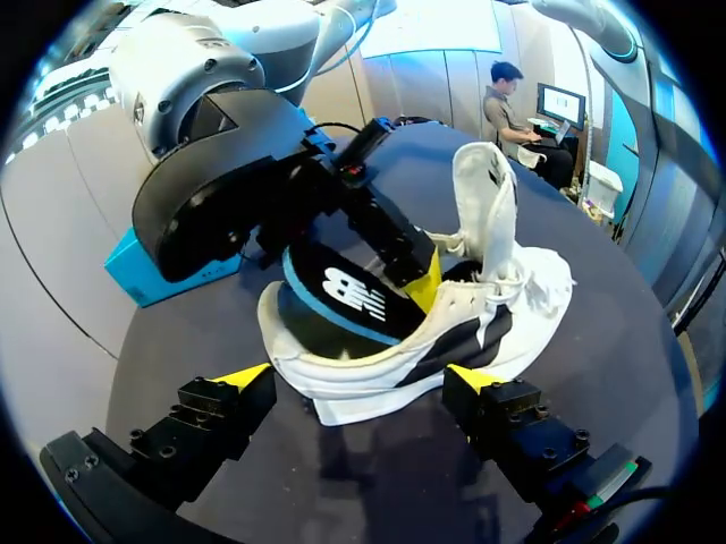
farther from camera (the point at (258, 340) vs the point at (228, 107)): point at (258, 340)
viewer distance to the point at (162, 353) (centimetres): 27.3
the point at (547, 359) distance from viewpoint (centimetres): 17.4
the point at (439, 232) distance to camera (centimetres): 32.8
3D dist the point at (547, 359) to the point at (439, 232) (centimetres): 22.4
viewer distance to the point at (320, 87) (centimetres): 161.0
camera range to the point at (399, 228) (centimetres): 11.5
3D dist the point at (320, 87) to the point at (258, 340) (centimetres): 222.6
